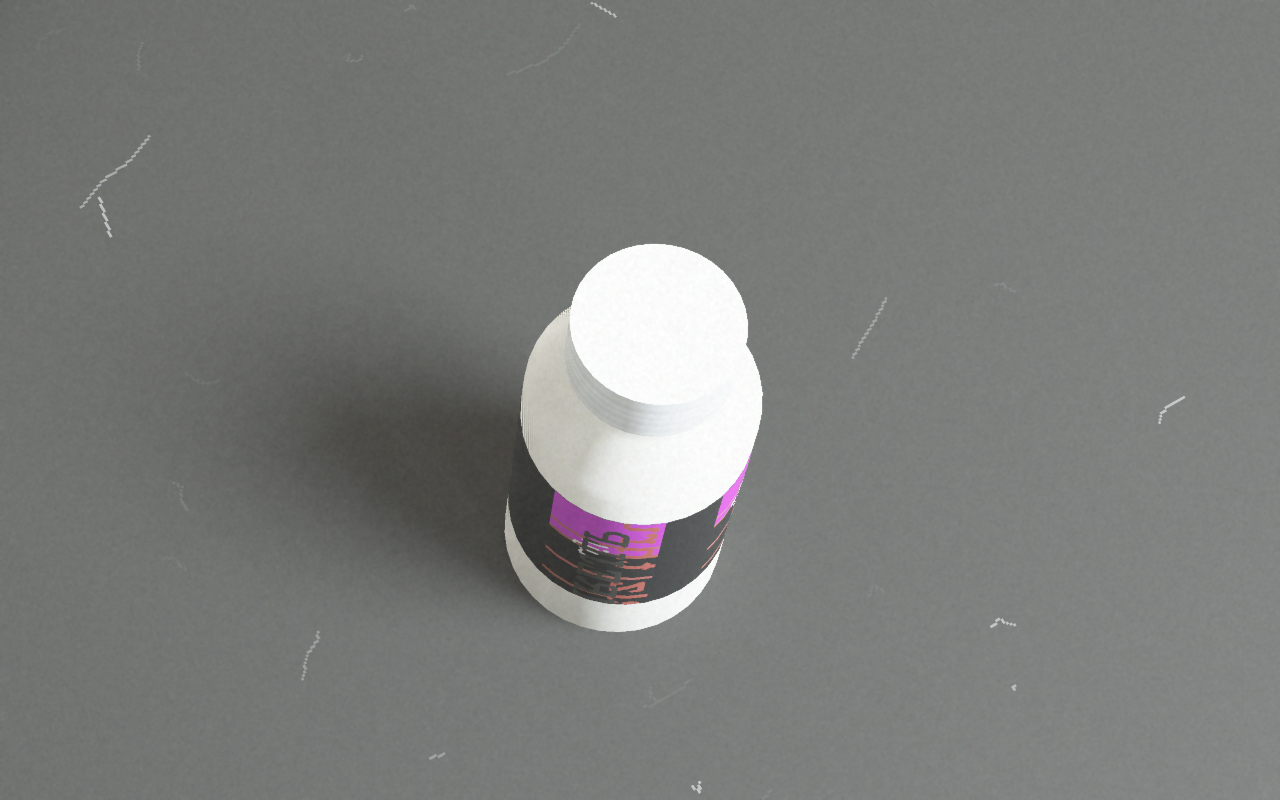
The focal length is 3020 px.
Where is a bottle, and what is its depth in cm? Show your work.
Pixel: (632, 440)
Edges: (519, 409), (746, 465)
Size in pixels = √((746 - 519)² + (465 - 409)²) = 234 px
Physical size ≈ 4.1 cm
Distance = focal length × physical size / size in pixels = 3020 × 4.1 / 234 = 52.9 cm
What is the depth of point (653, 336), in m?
0.504
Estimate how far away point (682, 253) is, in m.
0.511
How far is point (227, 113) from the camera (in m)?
0.619
